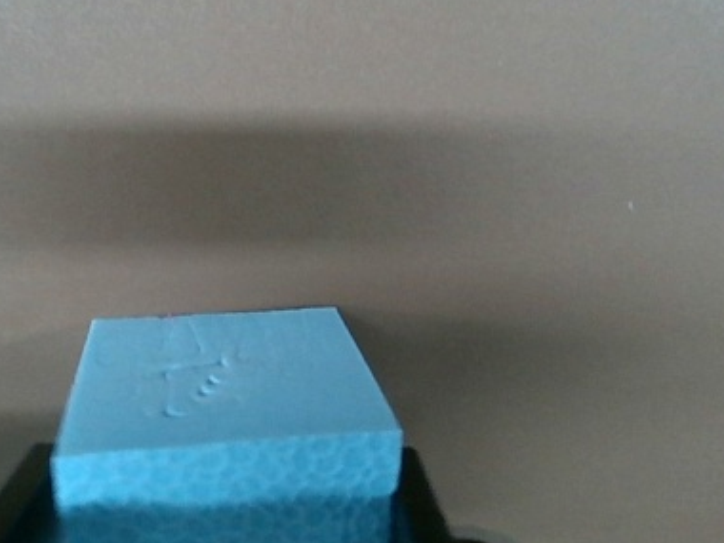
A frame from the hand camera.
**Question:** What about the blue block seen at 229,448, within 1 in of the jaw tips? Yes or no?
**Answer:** no

